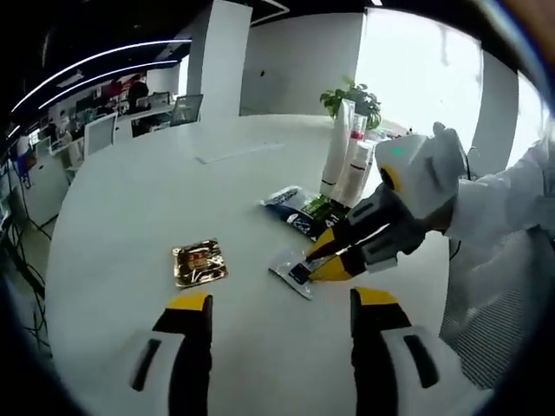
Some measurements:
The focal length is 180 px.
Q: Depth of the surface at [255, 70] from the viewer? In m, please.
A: around 2.738 metres
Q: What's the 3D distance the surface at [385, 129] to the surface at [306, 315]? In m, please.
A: around 1.797 metres
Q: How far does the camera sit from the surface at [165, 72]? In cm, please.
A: around 331.2 centimetres
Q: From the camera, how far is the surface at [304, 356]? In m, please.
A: around 0.127 metres
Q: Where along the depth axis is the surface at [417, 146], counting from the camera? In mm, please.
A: around 107 millimetres
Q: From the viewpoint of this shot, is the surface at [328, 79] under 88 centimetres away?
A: no
